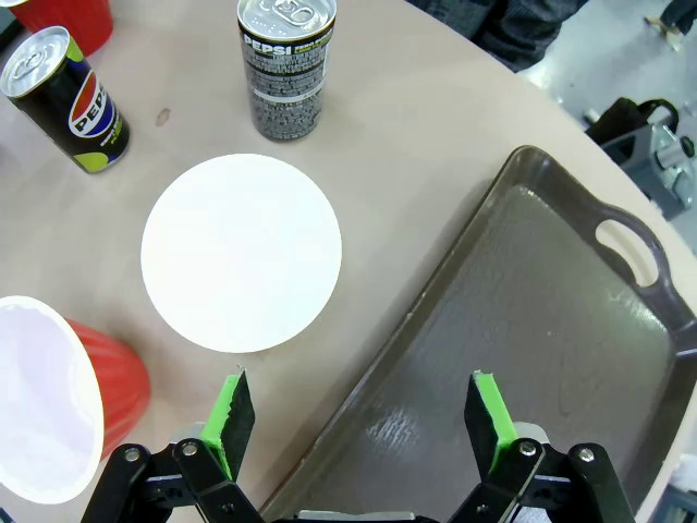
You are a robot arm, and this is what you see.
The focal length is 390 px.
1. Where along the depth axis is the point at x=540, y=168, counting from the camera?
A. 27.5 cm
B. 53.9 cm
A
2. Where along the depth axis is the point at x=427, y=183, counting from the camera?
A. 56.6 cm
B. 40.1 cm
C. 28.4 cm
C
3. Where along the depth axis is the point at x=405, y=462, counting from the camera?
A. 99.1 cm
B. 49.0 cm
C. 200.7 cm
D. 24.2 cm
D
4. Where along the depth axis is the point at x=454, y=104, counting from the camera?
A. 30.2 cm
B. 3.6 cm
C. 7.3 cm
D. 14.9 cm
A
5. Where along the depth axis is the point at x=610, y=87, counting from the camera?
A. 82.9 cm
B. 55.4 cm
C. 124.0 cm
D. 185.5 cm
C
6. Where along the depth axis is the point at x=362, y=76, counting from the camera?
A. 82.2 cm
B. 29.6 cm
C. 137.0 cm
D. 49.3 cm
B
